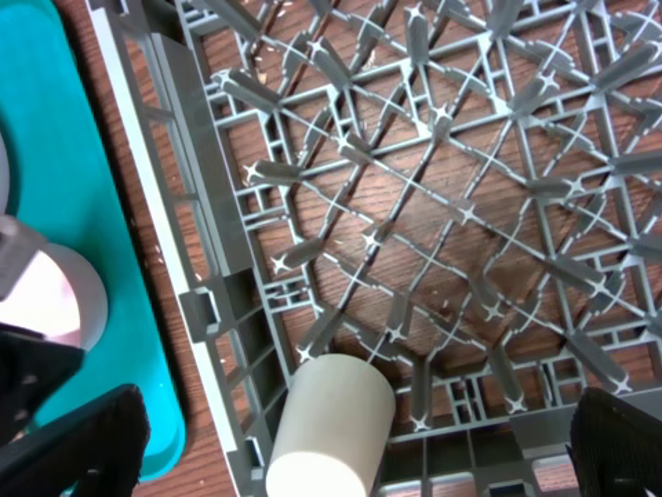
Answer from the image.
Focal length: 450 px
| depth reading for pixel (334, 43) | 31 centimeters |
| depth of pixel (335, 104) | 31 centimeters |
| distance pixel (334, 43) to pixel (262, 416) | 26 centimeters |
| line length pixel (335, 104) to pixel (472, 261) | 15 centimeters |
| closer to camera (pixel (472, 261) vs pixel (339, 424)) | pixel (339, 424) |
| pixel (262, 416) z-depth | 29 centimeters |
